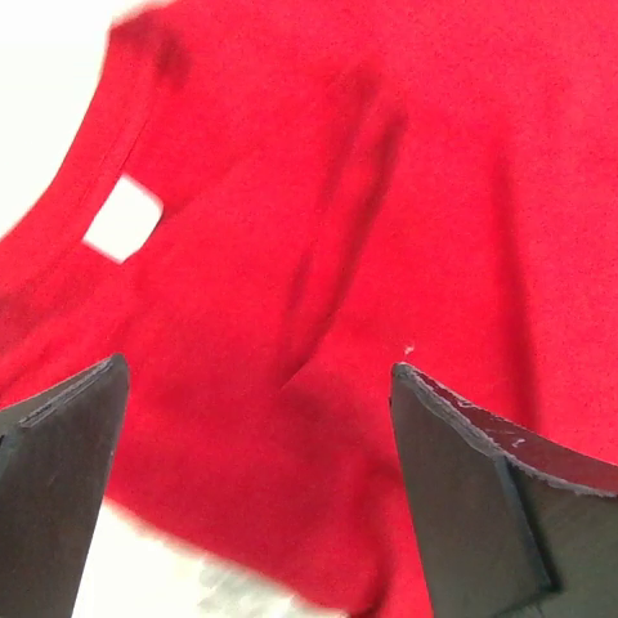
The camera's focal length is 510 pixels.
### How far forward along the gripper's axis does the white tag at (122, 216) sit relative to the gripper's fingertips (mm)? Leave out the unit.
105

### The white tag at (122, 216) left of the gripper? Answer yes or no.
Yes

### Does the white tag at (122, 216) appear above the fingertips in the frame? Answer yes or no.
Yes

